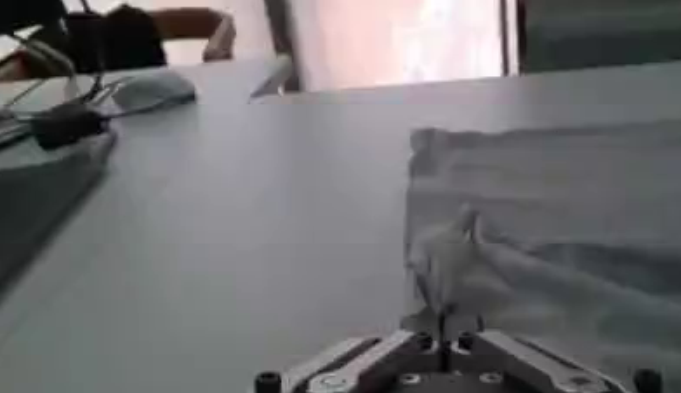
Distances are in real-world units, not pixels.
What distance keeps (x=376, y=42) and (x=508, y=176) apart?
4.864 feet

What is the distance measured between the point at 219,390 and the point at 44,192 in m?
0.32

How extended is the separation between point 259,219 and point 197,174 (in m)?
0.12

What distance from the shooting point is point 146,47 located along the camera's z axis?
1.71 metres

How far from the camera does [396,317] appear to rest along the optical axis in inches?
11.92

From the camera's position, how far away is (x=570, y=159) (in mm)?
407

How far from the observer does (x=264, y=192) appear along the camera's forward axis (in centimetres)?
46.8

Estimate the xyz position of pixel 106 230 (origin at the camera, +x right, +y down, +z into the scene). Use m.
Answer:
(-0.175, 0.025, 0.457)

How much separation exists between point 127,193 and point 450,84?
0.35 metres

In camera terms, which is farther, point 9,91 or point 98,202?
point 9,91

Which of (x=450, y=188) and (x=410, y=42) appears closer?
(x=450, y=188)

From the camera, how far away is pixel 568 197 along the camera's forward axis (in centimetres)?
35.0

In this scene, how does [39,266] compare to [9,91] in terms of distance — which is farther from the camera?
[9,91]

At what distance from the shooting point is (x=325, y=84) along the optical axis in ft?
6.24

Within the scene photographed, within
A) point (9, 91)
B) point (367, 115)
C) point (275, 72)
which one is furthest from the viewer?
point (9, 91)

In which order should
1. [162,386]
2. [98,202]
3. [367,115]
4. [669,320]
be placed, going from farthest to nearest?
[367,115] → [98,202] → [162,386] → [669,320]

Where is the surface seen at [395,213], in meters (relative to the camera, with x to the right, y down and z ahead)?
(0.039, 0.011, 0.400)

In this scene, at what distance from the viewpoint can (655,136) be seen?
0.42 m

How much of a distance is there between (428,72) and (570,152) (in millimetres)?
1434

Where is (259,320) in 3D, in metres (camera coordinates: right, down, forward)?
(-0.043, 0.068, 0.324)

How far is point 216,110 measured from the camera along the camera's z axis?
687 millimetres

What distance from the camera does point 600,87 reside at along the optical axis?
54.6 centimetres

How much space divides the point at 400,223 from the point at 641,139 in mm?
202
